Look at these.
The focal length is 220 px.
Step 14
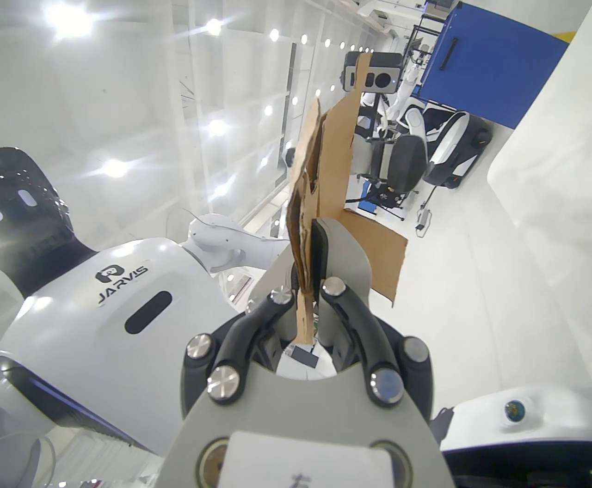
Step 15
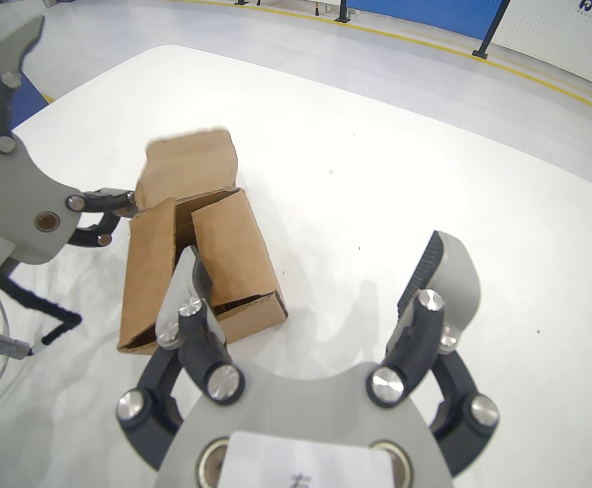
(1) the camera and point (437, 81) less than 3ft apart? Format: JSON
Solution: {"estimate": false}
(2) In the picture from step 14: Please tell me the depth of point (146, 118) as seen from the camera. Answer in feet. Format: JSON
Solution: {"estimate_ft": 10.6}
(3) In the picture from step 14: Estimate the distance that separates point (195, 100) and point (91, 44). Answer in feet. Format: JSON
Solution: {"estimate_ft": 5.1}
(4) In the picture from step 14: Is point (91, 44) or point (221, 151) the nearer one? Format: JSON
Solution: {"estimate": "point (91, 44)"}
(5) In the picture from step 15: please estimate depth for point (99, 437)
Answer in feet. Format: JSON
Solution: {"estimate_ft": 0.4}
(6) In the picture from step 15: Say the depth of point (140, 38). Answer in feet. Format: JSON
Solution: {"estimate_ft": 6.9}
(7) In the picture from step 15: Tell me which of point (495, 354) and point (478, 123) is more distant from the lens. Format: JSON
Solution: {"estimate": "point (478, 123)"}
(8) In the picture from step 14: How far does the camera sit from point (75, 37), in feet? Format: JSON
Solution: {"estimate_ft": 7.2}
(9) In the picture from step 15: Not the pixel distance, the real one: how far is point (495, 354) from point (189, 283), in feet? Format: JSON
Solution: {"estimate_ft": 0.8}
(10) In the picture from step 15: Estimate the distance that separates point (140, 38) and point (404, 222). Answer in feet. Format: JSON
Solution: {"estimate_ft": 10.7}
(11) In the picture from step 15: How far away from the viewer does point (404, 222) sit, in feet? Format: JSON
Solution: {"estimate_ft": 0.8}
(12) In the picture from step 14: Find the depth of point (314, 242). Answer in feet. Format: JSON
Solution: {"estimate_ft": 0.4}
